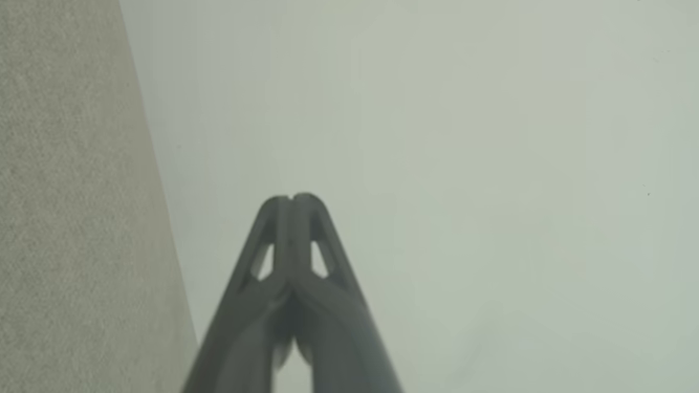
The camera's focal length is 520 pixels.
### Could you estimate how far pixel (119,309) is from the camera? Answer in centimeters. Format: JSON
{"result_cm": 32.8}

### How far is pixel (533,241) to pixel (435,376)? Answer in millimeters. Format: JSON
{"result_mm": 355}

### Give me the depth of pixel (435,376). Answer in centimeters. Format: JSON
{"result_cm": 100.0}

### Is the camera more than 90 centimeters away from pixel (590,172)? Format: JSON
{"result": false}

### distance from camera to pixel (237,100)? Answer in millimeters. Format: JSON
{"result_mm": 636}

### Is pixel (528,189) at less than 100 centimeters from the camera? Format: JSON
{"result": true}

